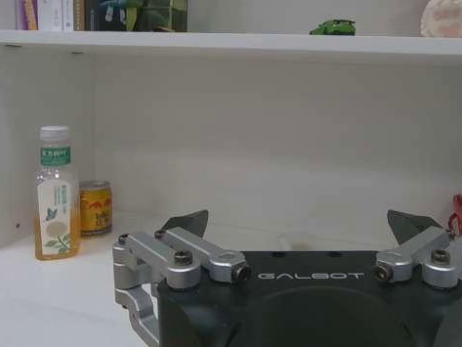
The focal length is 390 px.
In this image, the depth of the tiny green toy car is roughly 46.9cm.
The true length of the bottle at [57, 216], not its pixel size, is 20.4cm.
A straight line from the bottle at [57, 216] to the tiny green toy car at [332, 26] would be 49.3cm long.
